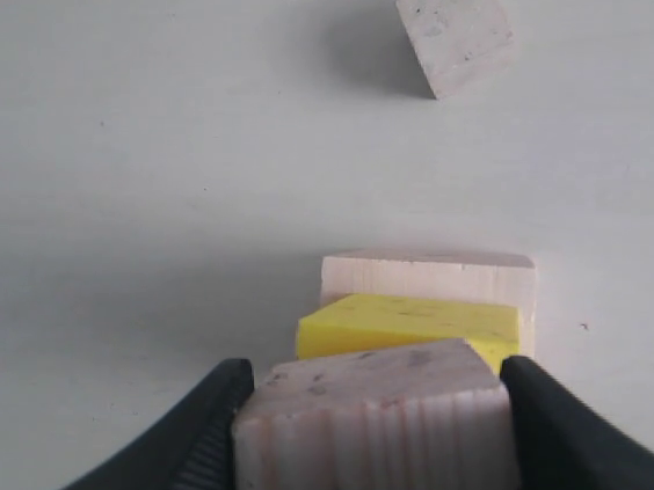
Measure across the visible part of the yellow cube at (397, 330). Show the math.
Physical size ≈ 6.0 cm
Opposite edges: (299, 324), (517, 338)
Apparent size = √((517 - 299)² + (338 - 324)²) = 218 px
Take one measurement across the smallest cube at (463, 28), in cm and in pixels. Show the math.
Physical size ≈ 3.9 cm
Opposite edges: (415, 50), (503, 11)
Apparent size = √((503 - 415)² + (50 - 11)²) = 96 px
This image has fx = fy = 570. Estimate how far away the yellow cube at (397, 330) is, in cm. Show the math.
Depth = focal length · physical size / apparent size = 570 · 6.0 / 218 = 15.7 cm
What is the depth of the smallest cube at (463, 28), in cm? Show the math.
Depth = focal length · physical size / apparent size = 570 · 3.9 / 96 = 23.2 cm
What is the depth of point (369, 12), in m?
0.293
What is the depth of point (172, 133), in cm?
32.3
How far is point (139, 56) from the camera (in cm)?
32.7
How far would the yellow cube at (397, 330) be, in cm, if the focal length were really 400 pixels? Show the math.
Depth = focal length · physical size / apparent size = 400 · 6.0 / 218 = 11.0 cm
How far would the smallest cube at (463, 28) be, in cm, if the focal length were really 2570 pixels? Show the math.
Depth = focal length · physical size / apparent size = 2570 · 3.9 / 96 = 104.4 cm
